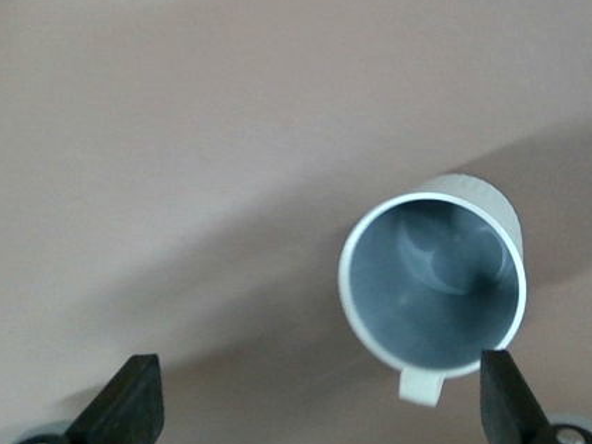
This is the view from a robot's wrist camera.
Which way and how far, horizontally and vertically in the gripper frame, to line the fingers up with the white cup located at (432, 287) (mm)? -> 55 millimetres to the right, 32 millimetres down
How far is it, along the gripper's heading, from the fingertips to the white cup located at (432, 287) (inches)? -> 6.1 inches
